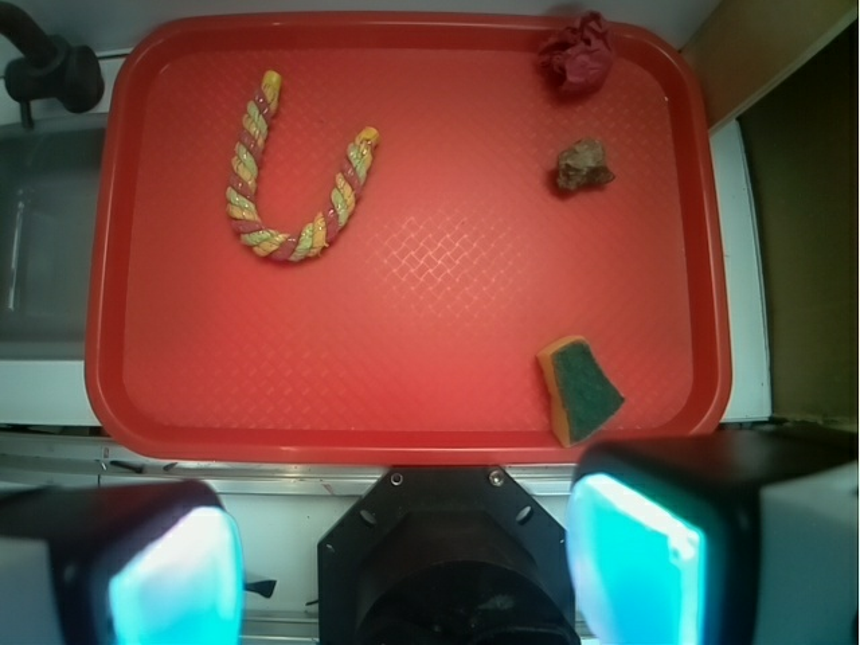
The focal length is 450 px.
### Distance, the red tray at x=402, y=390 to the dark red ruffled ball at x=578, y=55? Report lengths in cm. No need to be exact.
25 cm

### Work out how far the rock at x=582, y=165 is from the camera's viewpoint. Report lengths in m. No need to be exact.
0.28 m

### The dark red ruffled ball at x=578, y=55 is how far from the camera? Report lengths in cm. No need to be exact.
28 cm

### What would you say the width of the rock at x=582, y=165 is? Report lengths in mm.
32 mm

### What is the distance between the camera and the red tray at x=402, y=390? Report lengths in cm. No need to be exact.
28 cm

